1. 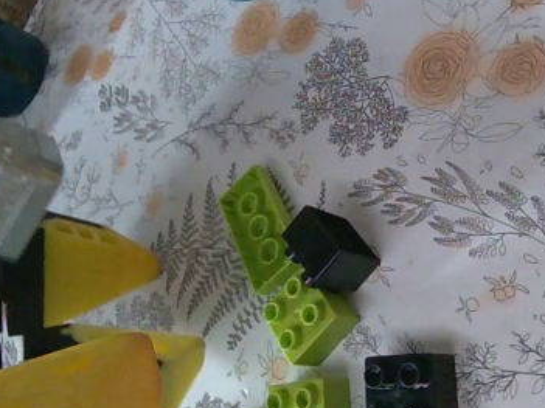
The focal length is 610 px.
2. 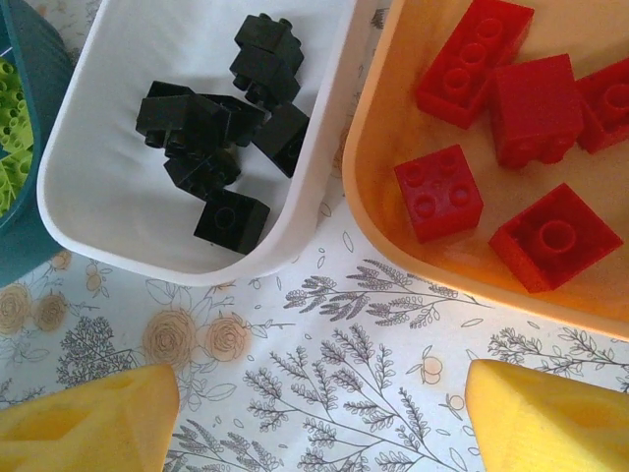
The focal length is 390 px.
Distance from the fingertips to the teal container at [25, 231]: 9 inches.
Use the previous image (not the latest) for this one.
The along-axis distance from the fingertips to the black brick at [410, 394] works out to 4 inches.
